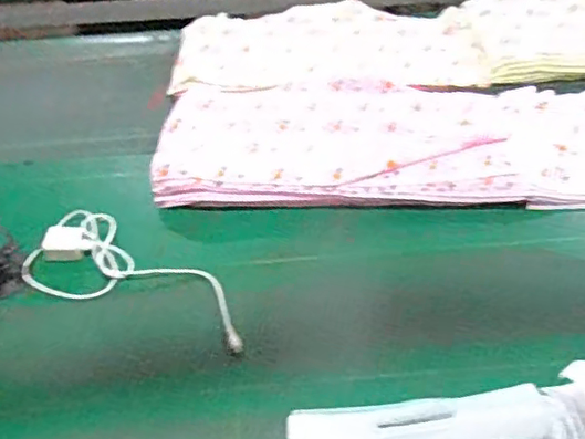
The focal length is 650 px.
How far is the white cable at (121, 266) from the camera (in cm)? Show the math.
Opposite edges: (21, 270), (242, 340)
Real size ≈ 28.1 cm
Size in pixels = sqrt((242 - 21)^2 + (340 - 270)^2) = 232 px
Depth = focal length * real size / size in pixels = 650 * 28.1 / 232 = 78.7 cm
